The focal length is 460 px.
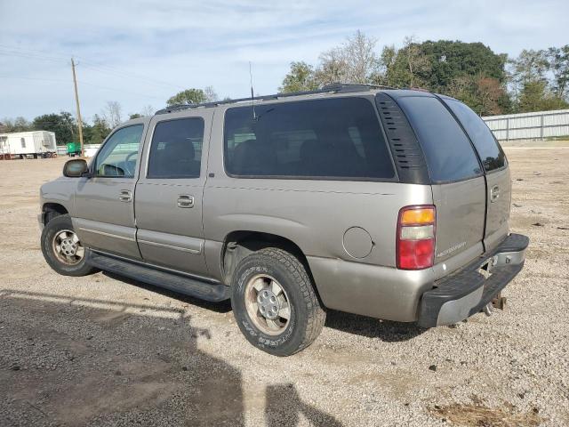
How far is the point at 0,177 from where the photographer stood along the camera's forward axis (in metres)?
24.2

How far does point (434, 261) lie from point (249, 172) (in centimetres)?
156

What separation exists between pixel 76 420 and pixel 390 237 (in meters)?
2.22

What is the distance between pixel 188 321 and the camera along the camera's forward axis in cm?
422

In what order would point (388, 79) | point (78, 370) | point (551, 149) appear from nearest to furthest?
point (78, 370), point (551, 149), point (388, 79)

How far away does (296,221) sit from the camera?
10.6 feet

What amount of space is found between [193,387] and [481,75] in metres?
70.6

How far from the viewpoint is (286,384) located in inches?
124

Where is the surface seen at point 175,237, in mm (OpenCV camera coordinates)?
(-977, 211, 4109)

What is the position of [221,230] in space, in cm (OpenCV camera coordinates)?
(-51, 14, 371)

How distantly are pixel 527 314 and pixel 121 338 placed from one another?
3558 millimetres

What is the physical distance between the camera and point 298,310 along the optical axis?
3316mm

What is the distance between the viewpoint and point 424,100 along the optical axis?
3.38 metres

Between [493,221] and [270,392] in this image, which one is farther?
[493,221]

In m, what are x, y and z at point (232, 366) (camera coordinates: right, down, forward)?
(-0.39, 1.14, 3.40)

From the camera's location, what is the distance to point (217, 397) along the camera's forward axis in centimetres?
301

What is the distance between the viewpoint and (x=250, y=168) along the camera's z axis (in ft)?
11.9

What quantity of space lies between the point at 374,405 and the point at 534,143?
3357cm

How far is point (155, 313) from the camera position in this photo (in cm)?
446

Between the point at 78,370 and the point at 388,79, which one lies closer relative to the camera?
the point at 78,370

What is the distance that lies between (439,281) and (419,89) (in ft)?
5.39

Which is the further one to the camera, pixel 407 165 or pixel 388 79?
pixel 388 79

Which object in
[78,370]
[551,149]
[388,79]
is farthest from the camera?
[388,79]
